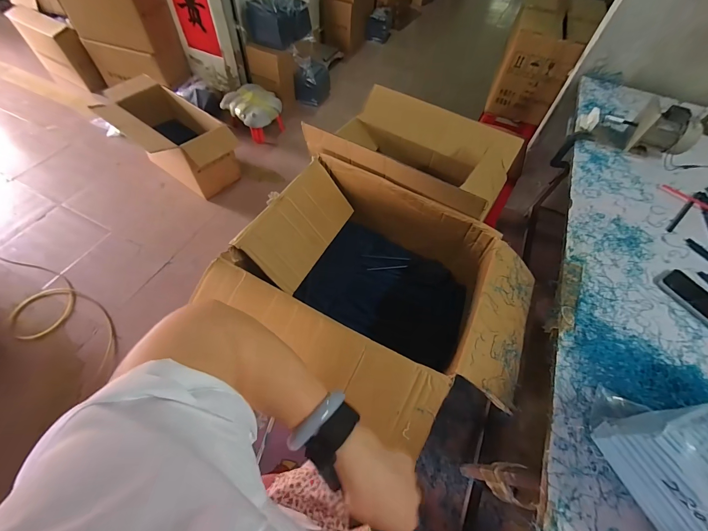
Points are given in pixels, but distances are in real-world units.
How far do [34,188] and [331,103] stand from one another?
1.902 metres

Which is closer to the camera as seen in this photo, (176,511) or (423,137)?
(176,511)

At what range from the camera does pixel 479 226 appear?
76.9cm

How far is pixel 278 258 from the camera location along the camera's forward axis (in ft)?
2.498

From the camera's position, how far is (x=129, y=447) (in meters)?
0.137

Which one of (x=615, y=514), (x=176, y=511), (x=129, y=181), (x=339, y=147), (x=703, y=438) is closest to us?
(x=176, y=511)

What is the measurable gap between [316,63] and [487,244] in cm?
206.1

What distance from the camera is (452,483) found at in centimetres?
111.6

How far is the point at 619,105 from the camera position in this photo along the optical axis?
1.131m

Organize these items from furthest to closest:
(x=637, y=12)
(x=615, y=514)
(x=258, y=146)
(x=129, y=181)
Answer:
(x=258, y=146)
(x=129, y=181)
(x=637, y=12)
(x=615, y=514)

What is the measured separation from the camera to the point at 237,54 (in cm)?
203.4

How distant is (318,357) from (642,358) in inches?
24.59

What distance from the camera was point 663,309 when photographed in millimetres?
685

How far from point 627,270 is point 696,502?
513 mm

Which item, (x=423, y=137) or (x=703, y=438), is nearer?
(x=703, y=438)

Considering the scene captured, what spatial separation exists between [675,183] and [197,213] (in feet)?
6.917

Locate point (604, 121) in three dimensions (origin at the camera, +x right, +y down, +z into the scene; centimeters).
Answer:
(77.9, -44.7, 96.0)

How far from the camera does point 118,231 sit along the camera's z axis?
1.652 m

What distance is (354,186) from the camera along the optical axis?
0.899 m

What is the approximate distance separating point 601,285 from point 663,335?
144mm

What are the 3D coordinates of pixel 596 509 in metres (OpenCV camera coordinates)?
(0.381, 0.383, 0.485)

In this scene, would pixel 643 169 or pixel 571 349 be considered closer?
pixel 571 349

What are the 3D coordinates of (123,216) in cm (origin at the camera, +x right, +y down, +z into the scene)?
(-128.5, -27.3, 172.4)
